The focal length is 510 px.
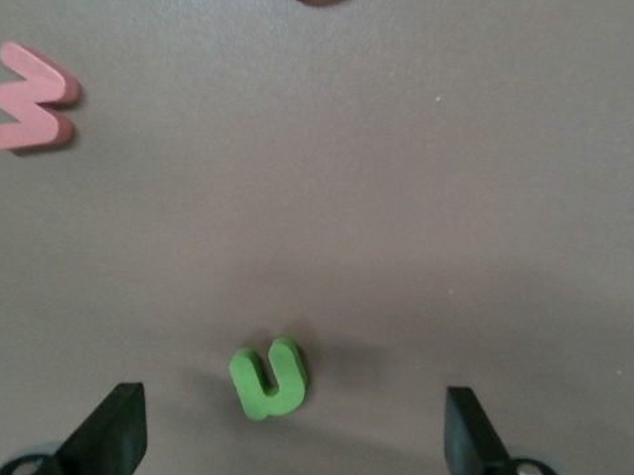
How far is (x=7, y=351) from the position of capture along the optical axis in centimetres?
19.3

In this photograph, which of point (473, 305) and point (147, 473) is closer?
point (473, 305)

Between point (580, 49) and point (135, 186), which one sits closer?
point (580, 49)

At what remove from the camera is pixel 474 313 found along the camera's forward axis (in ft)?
0.568

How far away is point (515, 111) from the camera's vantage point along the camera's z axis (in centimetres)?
16.2

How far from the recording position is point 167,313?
18.4cm

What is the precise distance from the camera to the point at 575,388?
173 millimetres

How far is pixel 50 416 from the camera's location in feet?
0.640

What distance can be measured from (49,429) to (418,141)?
6.73 inches

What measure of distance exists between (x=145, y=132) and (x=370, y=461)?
14.0 centimetres

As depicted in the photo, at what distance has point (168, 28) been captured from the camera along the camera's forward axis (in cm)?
16.9

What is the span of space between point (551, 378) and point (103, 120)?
0.582ft

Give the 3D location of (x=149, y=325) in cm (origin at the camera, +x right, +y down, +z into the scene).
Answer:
(-6.0, 3.1, 18.6)

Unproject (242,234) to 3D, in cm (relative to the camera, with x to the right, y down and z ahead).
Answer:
(-2.6, -0.1, 17.7)

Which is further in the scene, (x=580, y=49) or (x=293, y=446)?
(x=293, y=446)

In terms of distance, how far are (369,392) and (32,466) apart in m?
0.105

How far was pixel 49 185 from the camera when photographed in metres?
0.182

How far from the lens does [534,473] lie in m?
0.104

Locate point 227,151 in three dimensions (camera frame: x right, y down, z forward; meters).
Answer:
(-0.030, -0.029, 0.173)

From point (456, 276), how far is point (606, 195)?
5.5cm

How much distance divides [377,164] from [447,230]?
1.27 inches
